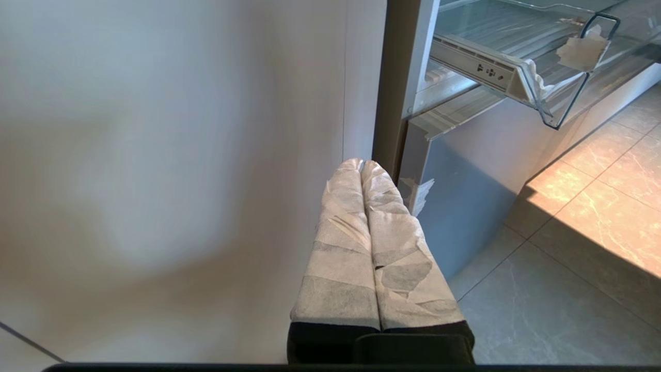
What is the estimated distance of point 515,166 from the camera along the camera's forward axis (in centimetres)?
86.4

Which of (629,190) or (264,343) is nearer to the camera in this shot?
(264,343)

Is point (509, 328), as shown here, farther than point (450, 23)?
Yes

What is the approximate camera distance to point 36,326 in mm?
433

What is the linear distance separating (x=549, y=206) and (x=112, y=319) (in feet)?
5.060

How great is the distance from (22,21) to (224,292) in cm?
42.0

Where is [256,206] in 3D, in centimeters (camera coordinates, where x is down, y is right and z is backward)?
(2.3, -9.9, -46.1)

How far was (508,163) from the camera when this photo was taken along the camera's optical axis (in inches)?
32.02

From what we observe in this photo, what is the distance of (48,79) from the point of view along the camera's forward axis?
0.255 metres

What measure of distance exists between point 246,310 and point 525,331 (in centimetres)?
92.9

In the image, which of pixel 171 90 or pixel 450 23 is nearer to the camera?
pixel 171 90

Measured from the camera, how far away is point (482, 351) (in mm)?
1017

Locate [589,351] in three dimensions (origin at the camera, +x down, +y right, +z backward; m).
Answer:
(0.496, 0.805, -1.014)

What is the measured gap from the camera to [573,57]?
0.377 meters

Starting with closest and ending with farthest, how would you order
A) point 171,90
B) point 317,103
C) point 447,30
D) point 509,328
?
point 171,90 < point 317,103 < point 447,30 < point 509,328

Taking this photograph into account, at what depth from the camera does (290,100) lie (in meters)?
0.397

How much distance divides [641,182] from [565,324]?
34.20 inches

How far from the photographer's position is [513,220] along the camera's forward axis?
53.11 inches

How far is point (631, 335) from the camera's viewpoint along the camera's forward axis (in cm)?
104.3

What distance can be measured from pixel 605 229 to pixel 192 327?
1.523 meters

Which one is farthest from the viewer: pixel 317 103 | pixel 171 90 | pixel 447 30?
pixel 447 30

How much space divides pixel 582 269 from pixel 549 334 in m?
0.315

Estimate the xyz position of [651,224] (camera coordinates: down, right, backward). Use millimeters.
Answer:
(135, 1288, -1310)
